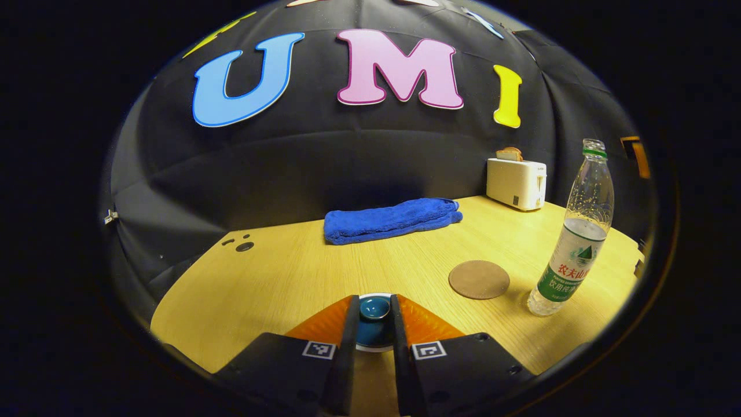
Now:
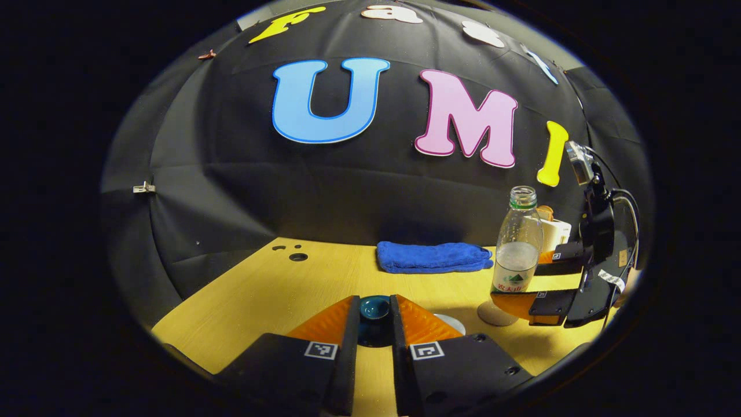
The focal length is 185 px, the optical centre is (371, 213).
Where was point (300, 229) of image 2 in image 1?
[247, 218]
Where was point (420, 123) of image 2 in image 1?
[341, 77]
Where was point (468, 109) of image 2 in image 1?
[396, 56]
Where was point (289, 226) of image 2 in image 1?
[237, 218]
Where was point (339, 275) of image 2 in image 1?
[283, 257]
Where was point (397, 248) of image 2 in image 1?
[347, 216]
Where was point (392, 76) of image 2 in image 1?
[307, 43]
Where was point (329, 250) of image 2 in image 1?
[277, 233]
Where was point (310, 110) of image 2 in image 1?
[225, 95]
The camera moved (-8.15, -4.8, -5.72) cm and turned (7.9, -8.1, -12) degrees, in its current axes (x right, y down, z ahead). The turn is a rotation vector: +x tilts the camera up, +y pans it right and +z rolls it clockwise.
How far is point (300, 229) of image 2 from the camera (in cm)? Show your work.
Same point in image 1: (247, 218)
Lens distortion: too large to triangulate
Depth ≈ 56.6 cm
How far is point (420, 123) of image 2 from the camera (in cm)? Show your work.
Same point in image 1: (341, 77)
Lens distortion: too large to triangulate
Depth ≈ 42.0 cm
